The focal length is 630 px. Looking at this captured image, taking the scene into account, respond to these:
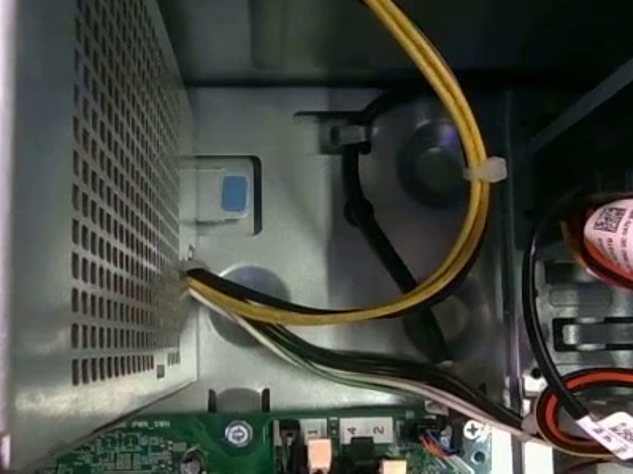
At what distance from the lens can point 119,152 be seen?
101mm

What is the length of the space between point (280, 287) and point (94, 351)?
0.128 meters

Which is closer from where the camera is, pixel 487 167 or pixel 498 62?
pixel 487 167

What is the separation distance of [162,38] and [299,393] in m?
0.114

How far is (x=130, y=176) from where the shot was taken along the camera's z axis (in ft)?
0.359

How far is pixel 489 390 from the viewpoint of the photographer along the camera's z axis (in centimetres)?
20.5

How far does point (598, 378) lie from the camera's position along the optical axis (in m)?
0.161

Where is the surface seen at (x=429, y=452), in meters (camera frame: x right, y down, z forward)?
(0.035, 0.067, 0.191)

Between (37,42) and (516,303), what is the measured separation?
17.8 cm

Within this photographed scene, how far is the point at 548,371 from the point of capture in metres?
0.141

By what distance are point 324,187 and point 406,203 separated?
2.8 cm

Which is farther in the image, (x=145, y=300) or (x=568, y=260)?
(x=568, y=260)

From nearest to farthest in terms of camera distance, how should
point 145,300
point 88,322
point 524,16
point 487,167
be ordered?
point 88,322 → point 145,300 → point 487,167 → point 524,16

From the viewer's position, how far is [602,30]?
0.181 metres

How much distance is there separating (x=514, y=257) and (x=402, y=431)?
0.069m

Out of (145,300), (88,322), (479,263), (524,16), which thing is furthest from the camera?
(479,263)

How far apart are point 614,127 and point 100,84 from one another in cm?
12.9

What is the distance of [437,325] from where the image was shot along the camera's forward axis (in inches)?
8.12

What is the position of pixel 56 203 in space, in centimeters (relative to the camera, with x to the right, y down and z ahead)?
(-2.8, -0.4, 6.8)

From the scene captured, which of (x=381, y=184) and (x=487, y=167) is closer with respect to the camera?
(x=487, y=167)

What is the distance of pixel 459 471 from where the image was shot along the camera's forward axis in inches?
7.54

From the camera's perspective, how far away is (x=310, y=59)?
20.0 cm

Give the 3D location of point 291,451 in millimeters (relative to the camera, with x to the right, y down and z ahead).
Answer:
(-8, 65, 186)
